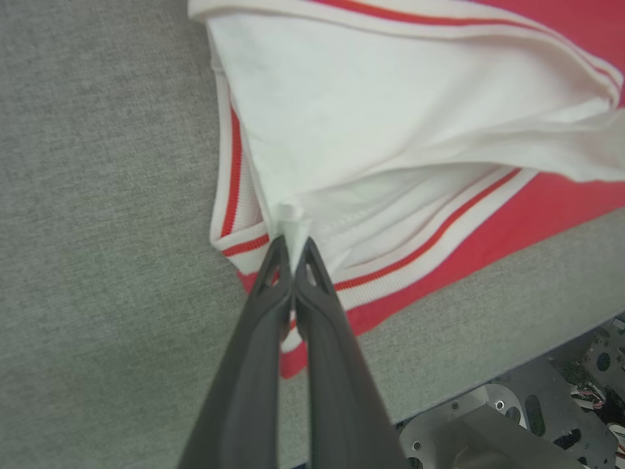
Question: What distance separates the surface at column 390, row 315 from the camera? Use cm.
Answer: 14.4 cm

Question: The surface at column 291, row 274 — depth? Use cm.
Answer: 8.7 cm

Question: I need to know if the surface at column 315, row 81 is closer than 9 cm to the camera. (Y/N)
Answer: N

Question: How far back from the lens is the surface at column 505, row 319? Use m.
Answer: 0.167 m

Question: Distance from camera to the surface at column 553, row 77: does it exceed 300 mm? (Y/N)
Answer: N

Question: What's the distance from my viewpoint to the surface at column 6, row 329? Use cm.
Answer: 10.2 cm

